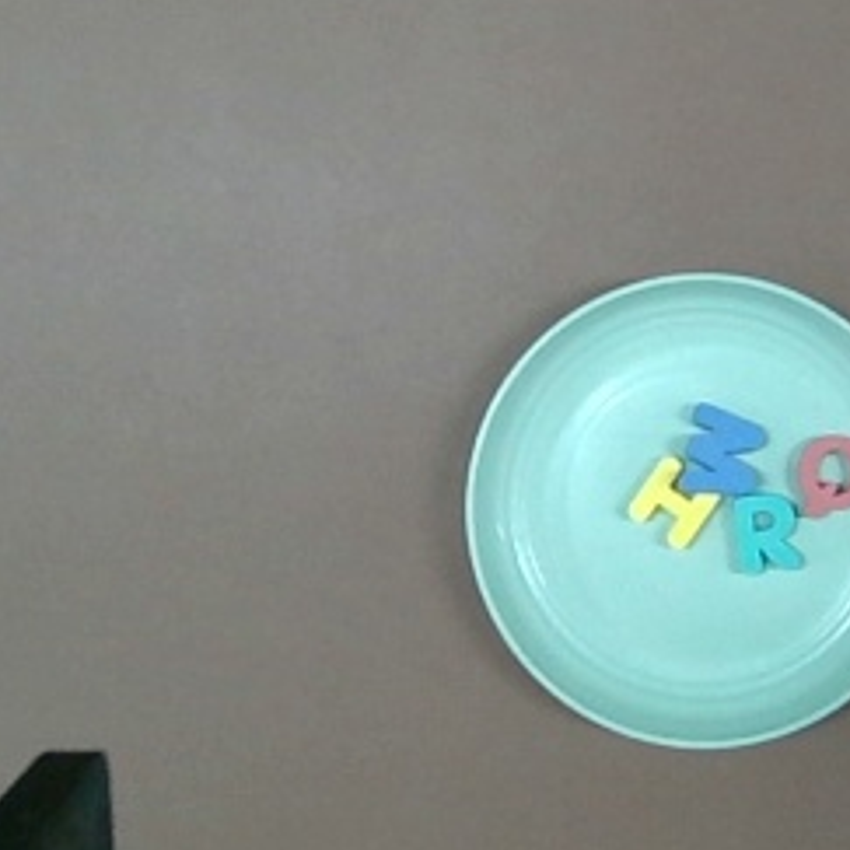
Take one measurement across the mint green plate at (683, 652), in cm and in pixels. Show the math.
Actual span ≈ 20.0 cm
Opposite edges: (703, 274), (703, 746)
Span in pixels = 746 − 274 = 472 px
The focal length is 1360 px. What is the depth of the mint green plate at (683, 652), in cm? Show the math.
Distance from the camera = focal length × actual span / span in pixels = 1360 × 20.0 / 472 = 57.6 cm
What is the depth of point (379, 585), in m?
0.601
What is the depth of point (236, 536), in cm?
60.4
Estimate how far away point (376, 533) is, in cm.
60.1
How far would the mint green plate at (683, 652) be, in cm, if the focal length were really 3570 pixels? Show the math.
Distance from the camera = focal length × actual span / span in pixels = 3570 × 20.0 / 472 = 151.3 cm
